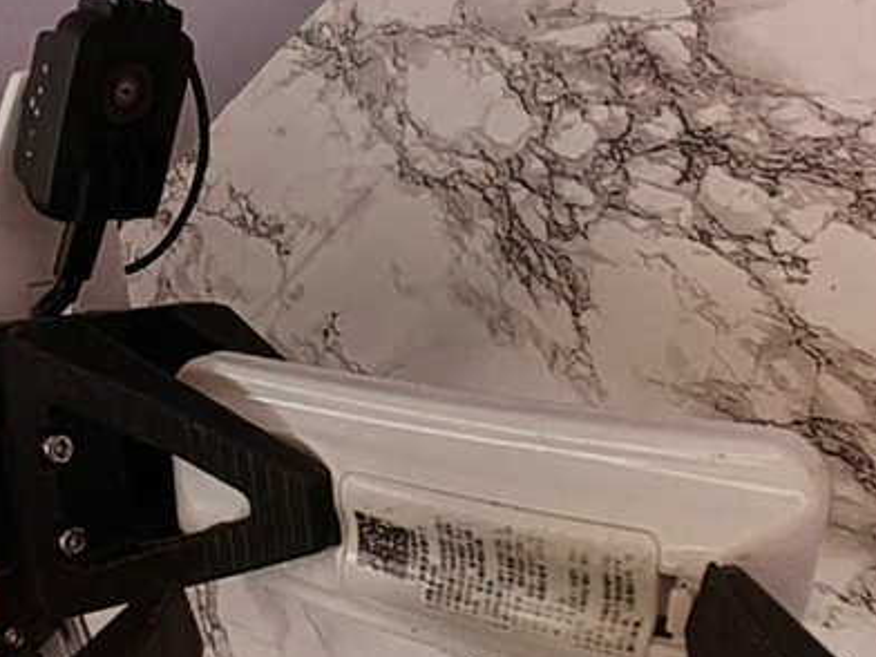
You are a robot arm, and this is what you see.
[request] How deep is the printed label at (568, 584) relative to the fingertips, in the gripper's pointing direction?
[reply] 1.0 centimeters
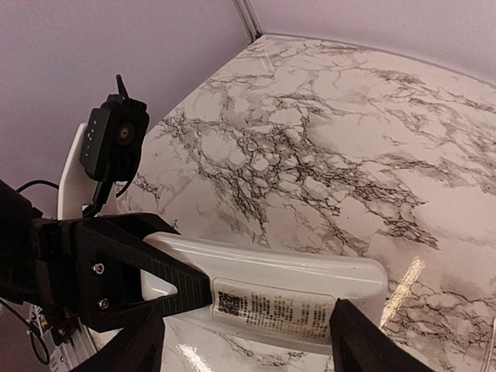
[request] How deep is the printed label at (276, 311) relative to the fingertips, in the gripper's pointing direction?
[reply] 1.0 centimeters
